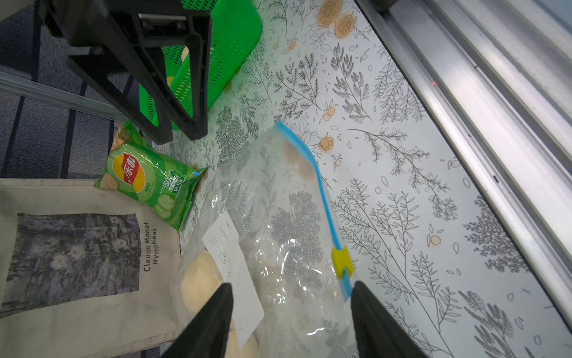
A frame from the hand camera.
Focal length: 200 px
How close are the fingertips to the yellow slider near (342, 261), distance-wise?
The fingertips are 14.7 cm from the yellow slider near (342, 261).
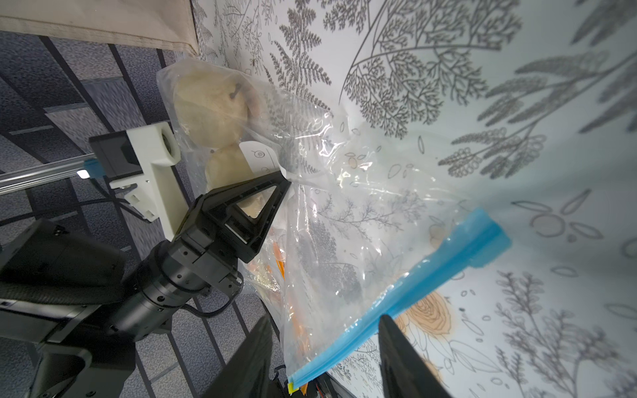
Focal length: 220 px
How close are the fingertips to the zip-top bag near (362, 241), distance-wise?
The fingertips are 8.2 cm from the zip-top bag near (362, 241).
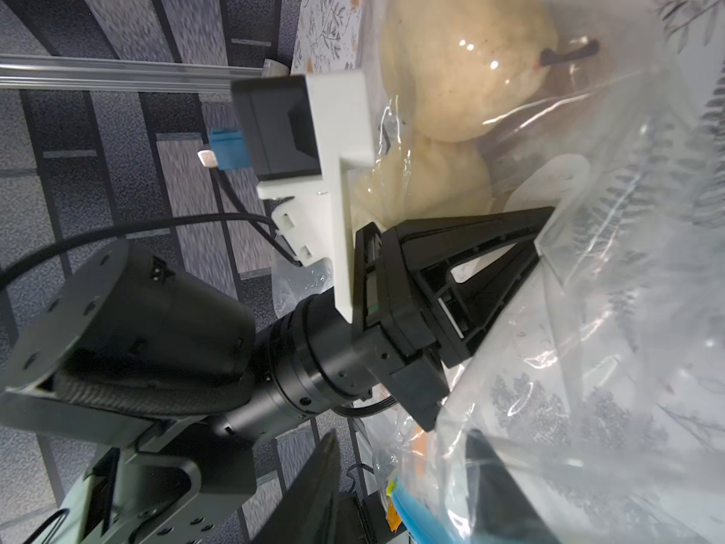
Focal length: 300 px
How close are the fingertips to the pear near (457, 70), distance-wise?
The fingertips are 12.9 cm from the pear near (457, 70).
